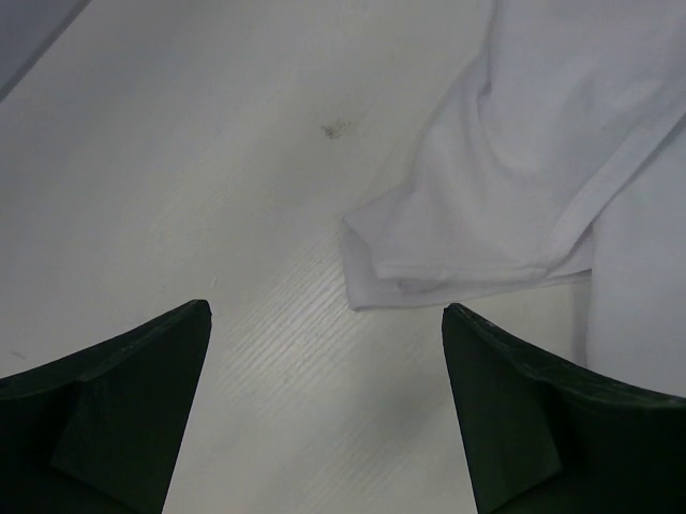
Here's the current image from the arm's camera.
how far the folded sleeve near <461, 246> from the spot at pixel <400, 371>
83 millimeters
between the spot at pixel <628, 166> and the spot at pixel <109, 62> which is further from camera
the spot at pixel <109, 62>
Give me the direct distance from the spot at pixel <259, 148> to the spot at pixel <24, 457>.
263 millimeters
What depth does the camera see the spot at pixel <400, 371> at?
255 millimeters
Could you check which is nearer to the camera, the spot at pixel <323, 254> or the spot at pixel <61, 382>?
the spot at pixel <61, 382>
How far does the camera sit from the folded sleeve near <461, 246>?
238 millimeters
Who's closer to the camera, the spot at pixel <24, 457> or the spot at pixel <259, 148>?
the spot at pixel <24, 457>
